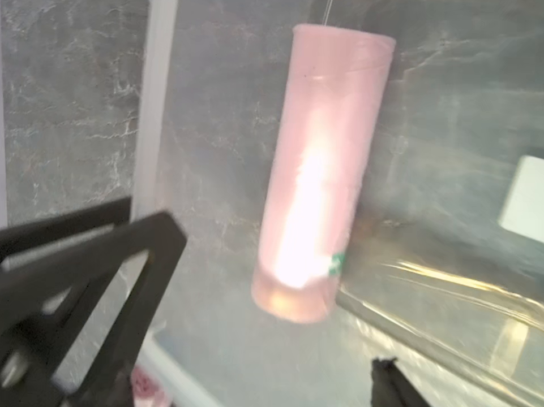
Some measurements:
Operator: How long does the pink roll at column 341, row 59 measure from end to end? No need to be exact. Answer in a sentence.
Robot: That's around 5 inches.
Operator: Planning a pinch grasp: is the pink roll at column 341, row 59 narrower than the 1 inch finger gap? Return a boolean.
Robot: False
